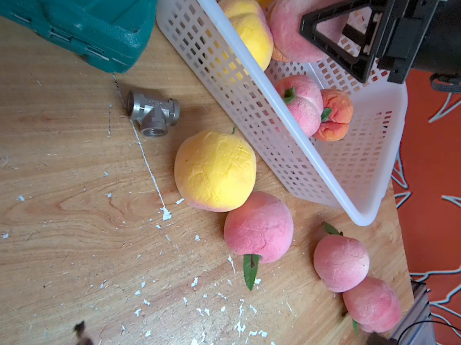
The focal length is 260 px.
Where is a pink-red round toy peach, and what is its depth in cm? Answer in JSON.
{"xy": [373, 304], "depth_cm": 38.9}
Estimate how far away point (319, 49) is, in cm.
27.2
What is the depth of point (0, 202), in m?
0.196
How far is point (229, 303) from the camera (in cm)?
30.9
